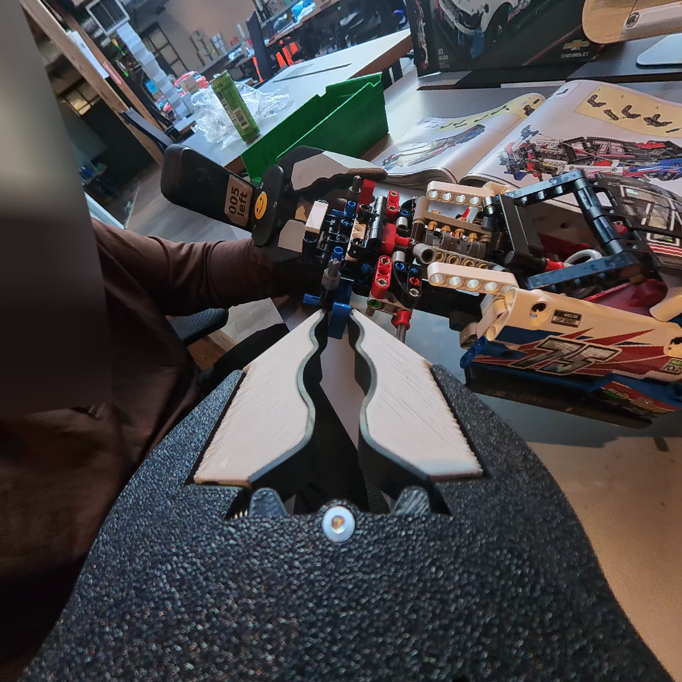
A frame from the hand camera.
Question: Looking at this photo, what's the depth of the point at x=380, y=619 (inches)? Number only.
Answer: 1.6

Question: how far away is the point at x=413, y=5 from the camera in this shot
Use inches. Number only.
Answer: 26.0

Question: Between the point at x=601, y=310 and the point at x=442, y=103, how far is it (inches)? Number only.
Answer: 27.7

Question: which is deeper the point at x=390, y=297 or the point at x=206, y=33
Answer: point at x=206, y=33

